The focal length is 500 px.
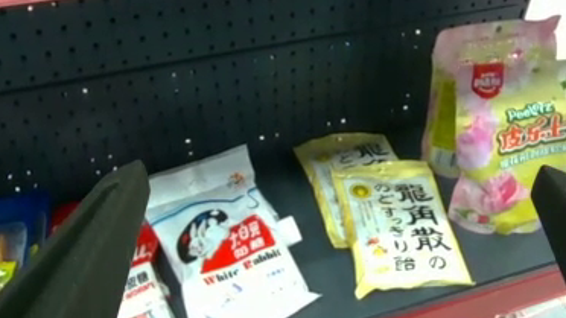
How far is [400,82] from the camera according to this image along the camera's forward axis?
0.700m

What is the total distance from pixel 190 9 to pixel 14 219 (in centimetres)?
31.6

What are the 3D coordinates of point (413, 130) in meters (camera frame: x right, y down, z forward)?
(0.190, -0.041, 0.728)

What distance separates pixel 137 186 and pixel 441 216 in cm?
51.7

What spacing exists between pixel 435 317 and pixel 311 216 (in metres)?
0.187

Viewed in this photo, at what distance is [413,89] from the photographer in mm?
712

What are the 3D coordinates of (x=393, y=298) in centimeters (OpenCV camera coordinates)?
(11.9, 15.1, 52.4)

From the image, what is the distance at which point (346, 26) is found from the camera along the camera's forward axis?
2.058ft

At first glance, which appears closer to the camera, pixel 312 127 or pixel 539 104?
pixel 539 104

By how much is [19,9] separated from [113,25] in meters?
0.087

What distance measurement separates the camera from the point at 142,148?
64.2 centimetres

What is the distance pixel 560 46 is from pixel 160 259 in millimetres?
557

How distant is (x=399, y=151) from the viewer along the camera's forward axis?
0.694 meters

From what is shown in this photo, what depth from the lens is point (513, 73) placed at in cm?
52.0

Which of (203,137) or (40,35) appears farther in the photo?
(203,137)

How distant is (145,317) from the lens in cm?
48.9

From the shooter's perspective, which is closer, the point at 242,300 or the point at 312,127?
the point at 242,300

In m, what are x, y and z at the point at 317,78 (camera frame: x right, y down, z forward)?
(0.045, -0.102, 0.657)

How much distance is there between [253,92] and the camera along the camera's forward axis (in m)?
0.641

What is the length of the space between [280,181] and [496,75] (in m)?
0.292

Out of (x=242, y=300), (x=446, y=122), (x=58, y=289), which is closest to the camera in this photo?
(x=58, y=289)

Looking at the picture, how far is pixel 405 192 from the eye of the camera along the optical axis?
2.009 ft

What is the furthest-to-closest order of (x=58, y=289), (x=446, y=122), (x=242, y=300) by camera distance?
(x=446, y=122) > (x=242, y=300) > (x=58, y=289)
